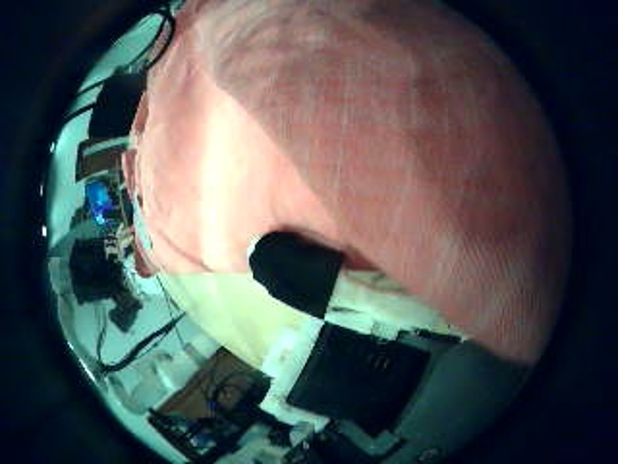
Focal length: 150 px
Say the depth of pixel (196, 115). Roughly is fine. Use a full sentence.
The z-distance from the camera to pixel (196, 115) is 0.08 m.

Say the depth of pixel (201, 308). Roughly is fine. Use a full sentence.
The z-distance from the camera to pixel (201, 308) is 0.25 m.

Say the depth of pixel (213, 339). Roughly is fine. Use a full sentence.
The z-distance from the camera to pixel (213, 339) is 0.39 m.

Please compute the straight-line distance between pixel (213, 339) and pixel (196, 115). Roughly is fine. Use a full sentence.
The segment joining pixel (213, 339) and pixel (196, 115) has a length of 0.64 m.

